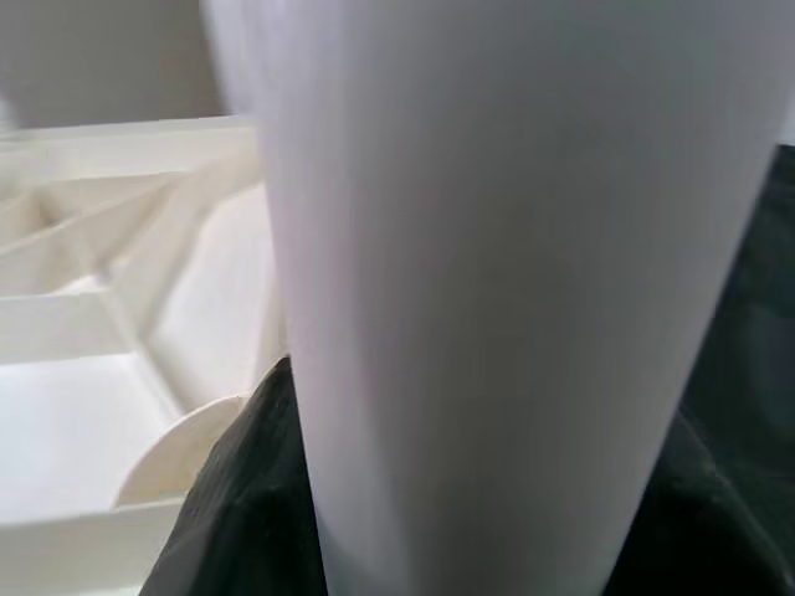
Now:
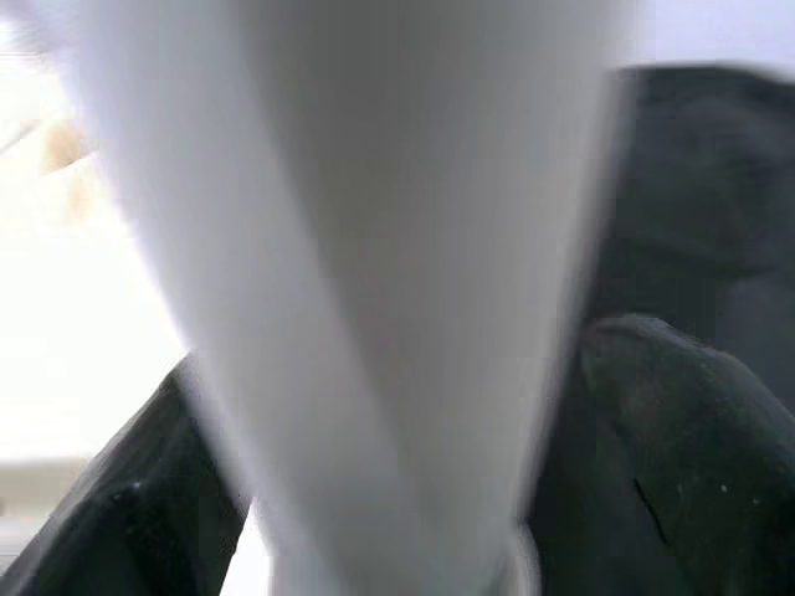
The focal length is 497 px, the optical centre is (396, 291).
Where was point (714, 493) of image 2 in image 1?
on the gripper
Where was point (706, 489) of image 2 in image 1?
on the gripper
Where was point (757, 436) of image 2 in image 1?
on the gripper
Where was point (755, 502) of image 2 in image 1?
on the gripper
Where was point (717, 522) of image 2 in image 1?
on the gripper
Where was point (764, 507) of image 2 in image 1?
on the gripper
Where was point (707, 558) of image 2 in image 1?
on the gripper
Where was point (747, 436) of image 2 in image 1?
on the gripper
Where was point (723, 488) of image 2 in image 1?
on the gripper
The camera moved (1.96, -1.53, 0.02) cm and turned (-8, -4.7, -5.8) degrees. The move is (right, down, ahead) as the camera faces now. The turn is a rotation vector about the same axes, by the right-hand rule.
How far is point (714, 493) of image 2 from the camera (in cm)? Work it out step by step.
Match in image 1: it moves with the camera, so can't triangulate
Estimated depth ~ 6.1 cm
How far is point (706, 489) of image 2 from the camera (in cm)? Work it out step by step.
Match in image 1: it moves with the camera, so can't triangulate
Estimated depth ~ 6.2 cm
